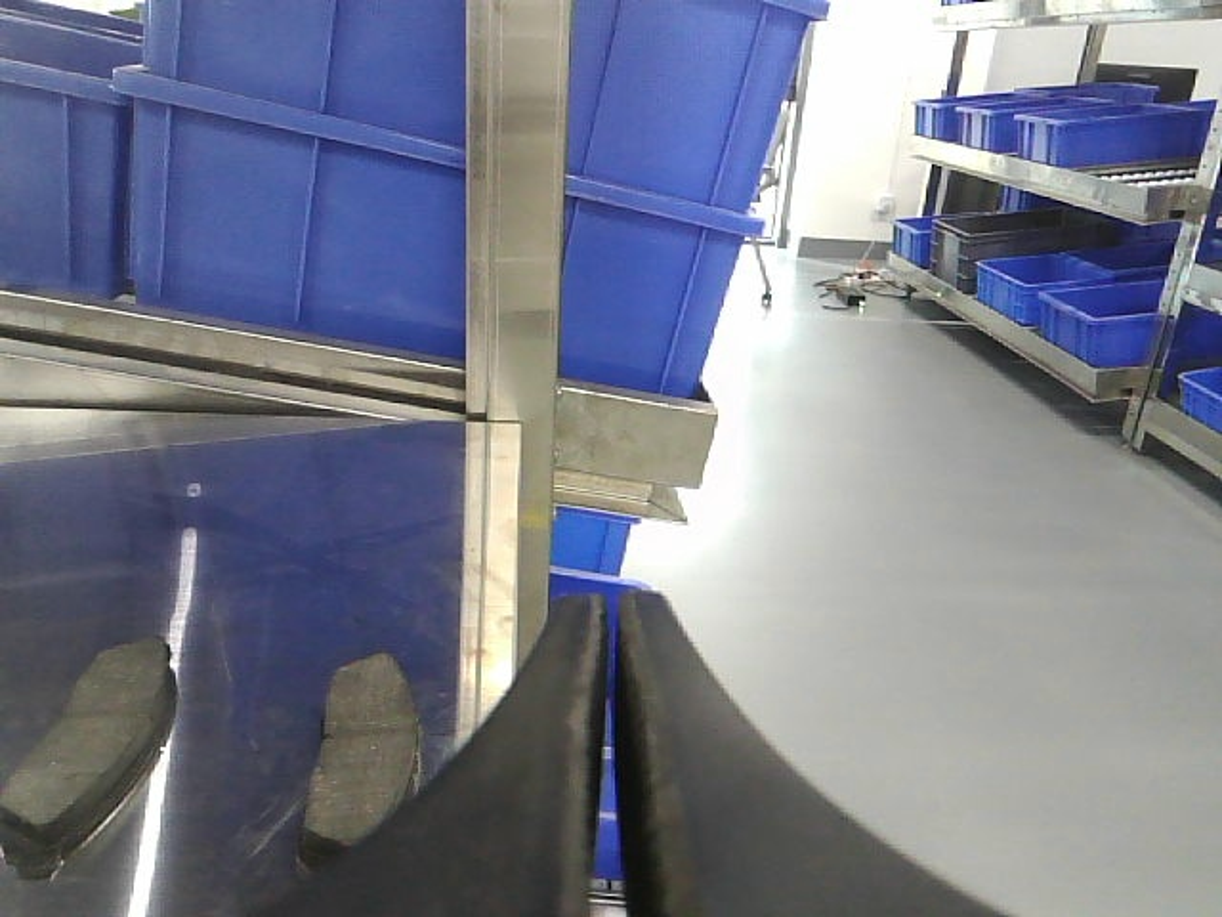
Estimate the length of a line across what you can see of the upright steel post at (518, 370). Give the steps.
Physical size ≈ 6.4 cm
Edges: (464, 370), (556, 371)
Size in pixels = √((556 − 464)² + (371 − 370)²) = 92 px
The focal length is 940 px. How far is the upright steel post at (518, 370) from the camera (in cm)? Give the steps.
Depth = focal length × physical size ÷ size in pixels = 940 × 6.4 ÷ 92 = 65.4 cm
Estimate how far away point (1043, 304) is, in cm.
309.4
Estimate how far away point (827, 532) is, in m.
2.303
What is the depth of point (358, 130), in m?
0.662
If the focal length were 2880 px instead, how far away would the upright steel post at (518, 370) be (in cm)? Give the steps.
Depth = focal length × physical size ÷ size in pixels = 2880 × 6.4 ÷ 92 = 200.3 cm
